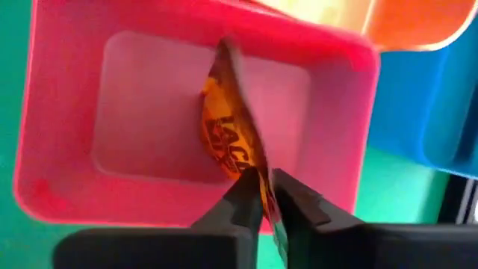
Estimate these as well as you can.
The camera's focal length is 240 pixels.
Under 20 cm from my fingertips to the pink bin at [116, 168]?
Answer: yes
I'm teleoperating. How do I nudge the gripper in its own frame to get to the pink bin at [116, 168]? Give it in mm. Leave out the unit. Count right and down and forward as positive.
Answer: (-105, 31, 66)
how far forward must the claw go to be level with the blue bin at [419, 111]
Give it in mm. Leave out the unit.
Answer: 66
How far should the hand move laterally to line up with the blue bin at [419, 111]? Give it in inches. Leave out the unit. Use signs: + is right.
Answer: 4.4
